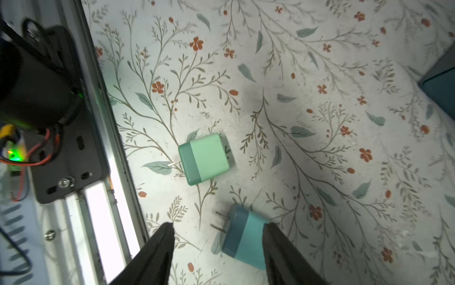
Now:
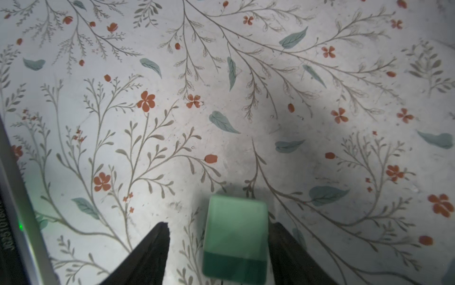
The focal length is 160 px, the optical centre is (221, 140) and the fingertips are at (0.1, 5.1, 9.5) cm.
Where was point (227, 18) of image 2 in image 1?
[264, 3]
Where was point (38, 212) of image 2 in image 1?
[110, 95]
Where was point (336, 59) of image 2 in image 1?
[330, 53]
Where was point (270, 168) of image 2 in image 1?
[270, 108]
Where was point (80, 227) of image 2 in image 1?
[139, 111]
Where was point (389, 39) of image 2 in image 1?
[367, 51]
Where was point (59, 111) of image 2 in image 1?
[132, 32]
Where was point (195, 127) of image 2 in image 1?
[227, 70]
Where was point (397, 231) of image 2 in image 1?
[336, 162]
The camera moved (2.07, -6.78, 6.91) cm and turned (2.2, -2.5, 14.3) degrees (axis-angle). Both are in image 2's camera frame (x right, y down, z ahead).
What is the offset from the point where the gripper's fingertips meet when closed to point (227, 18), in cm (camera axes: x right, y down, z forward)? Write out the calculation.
Match in image 1: (264, 3)
Lens distortion: small, but non-square pixels can throw off triangulation
Depth ≈ 17.4 cm
Right of the camera ≈ 0.7 cm
Down from the camera ≈ -12.4 cm
Offset = (right, down, depth) - fingertips = (0.7, -12.4, 17.4) - (0.1, 5.1, 9.5) = (0.6, -17.5, 7.9) cm
Between the fingers? no
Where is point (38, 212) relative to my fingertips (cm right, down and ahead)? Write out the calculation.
Match in image 1: (110, 95)
Lens distortion: small, but non-square pixels can throw off triangulation
Depth ≈ 13.5 cm
Right of the camera ≈ -15.5 cm
Down from the camera ≈ 5.8 cm
Offset = (right, down, depth) - fingertips = (-15.5, 5.8, 13.5) - (0.1, 5.1, 9.5) = (-15.6, 0.7, 4.0) cm
Between the fingers? no
